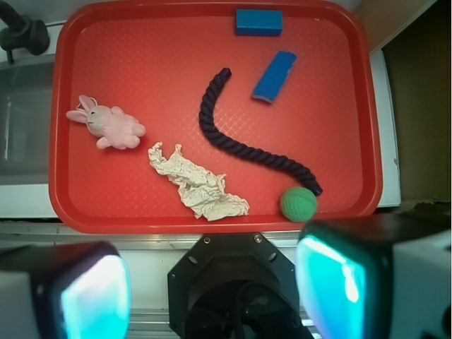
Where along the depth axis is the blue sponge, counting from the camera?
27.9 centimetres
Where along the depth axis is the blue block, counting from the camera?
29.1 centimetres
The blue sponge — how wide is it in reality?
2.7 centimetres
